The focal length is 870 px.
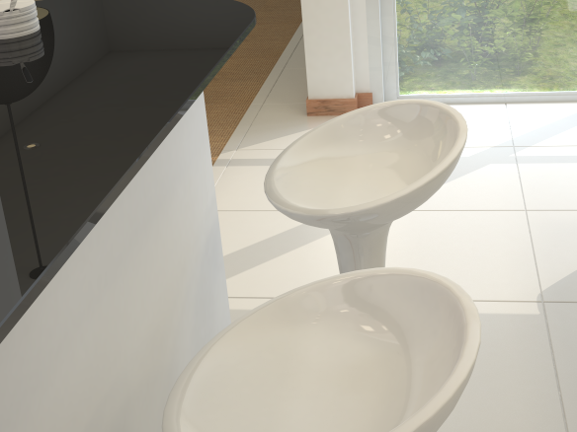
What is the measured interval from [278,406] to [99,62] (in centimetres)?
83

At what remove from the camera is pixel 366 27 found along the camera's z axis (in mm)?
4693

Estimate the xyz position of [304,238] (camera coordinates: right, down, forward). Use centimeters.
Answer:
(7, 9, 359)

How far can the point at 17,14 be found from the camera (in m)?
1.97

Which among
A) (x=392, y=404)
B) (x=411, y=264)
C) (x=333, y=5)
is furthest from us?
(x=333, y=5)

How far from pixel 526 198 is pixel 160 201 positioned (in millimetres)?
2409

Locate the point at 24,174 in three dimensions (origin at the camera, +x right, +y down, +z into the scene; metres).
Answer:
(-0.37, -0.06, 1.24)

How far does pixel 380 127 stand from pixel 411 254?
1.42 metres

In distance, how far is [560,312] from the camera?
2960mm

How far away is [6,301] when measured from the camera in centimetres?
93

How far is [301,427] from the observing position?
47.6 inches

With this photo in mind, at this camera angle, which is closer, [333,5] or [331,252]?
[331,252]

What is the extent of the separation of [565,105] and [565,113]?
140 mm

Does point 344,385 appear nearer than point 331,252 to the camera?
Yes

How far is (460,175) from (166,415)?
2956 mm

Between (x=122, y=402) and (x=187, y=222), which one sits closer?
(x=122, y=402)

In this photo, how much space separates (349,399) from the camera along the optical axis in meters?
1.25

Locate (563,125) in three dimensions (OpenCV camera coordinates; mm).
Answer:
(1419, -463, 4440)

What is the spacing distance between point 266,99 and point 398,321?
13.1 ft

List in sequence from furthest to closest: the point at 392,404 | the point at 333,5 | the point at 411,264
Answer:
the point at 333,5 > the point at 411,264 > the point at 392,404

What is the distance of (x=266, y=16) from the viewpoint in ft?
23.5

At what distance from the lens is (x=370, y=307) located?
1.38 m

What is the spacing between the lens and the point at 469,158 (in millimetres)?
4167
